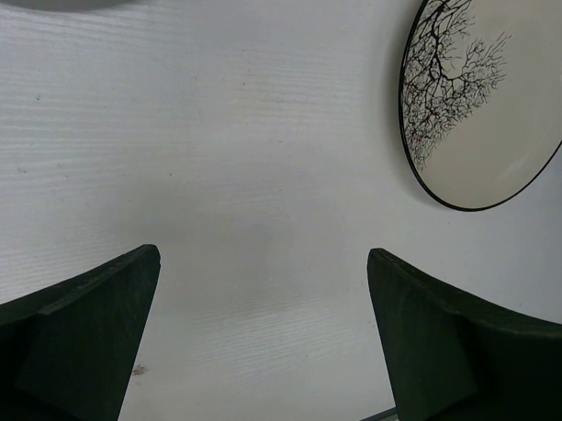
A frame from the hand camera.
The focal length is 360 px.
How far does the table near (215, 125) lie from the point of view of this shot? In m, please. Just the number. 0.229
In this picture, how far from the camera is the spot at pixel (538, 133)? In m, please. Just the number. 0.350
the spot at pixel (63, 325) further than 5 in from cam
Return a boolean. False
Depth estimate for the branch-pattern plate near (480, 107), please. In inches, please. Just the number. 12.4
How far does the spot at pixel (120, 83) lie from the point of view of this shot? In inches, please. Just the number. 7.9
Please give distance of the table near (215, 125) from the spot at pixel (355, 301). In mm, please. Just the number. 201
